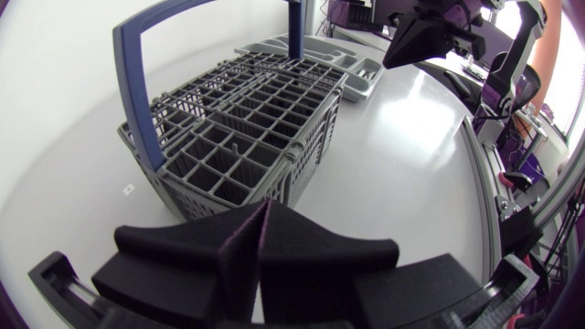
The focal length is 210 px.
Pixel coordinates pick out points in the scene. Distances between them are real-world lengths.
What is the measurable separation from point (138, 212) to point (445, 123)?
63.7 cm

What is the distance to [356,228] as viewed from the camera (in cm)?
21.6

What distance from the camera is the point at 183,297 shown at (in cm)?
3.1

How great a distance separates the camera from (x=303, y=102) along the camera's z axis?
176 mm

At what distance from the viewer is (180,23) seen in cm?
55.0

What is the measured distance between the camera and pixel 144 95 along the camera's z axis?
0.09m

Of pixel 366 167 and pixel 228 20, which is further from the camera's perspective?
pixel 228 20

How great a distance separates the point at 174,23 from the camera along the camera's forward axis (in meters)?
0.53

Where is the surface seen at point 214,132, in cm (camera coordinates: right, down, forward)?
(-4.9, -1.1, 14.0)

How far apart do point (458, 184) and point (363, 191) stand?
19.9 cm

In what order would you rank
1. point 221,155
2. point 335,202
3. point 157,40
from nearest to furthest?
point 221,155
point 335,202
point 157,40

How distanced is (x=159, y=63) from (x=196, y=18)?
0.22 m

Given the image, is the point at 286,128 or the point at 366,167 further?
the point at 366,167

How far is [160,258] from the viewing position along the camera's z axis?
3.8 centimetres

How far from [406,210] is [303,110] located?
0.640ft

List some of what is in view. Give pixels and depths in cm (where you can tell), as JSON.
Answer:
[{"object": "basket", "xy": [247, 137]}, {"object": "organizer", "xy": [319, 50], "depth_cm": 64.1}]

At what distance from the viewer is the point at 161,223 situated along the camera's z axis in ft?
0.67

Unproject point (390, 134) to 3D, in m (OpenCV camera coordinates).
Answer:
(0.197, -0.026, 0.347)
